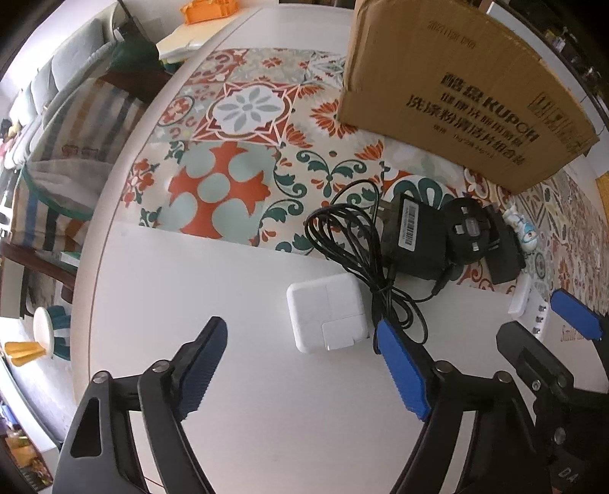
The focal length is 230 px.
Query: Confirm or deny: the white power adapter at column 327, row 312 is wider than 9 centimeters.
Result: No
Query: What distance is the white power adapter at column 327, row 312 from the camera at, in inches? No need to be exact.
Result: 5 inches
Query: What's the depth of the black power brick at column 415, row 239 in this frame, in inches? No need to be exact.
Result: 5 inches
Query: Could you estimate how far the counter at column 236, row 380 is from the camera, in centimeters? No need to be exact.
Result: 15 centimeters
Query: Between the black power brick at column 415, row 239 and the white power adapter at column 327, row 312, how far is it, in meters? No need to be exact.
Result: 0.07 meters
